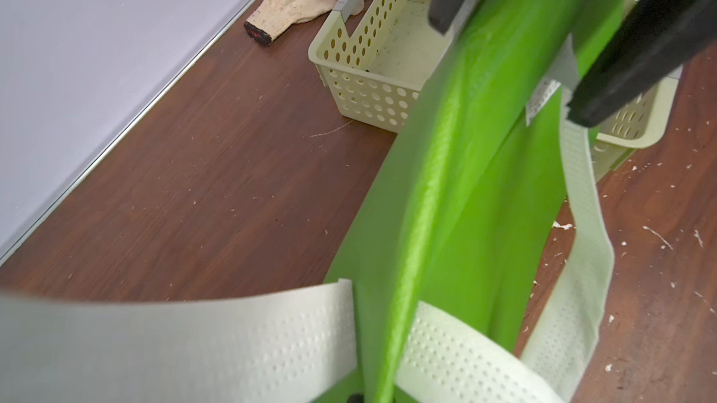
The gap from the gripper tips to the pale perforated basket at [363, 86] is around 278 mm.
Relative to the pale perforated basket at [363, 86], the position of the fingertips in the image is lower.
